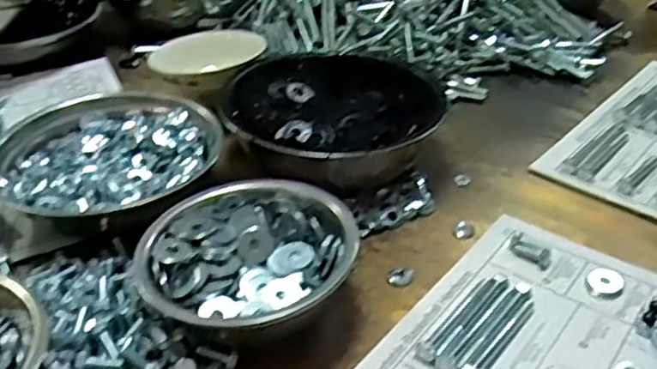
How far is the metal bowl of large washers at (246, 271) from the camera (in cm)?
56.7
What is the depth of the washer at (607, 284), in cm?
59.6
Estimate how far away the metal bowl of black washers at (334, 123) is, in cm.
73.1
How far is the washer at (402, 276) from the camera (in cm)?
59.8
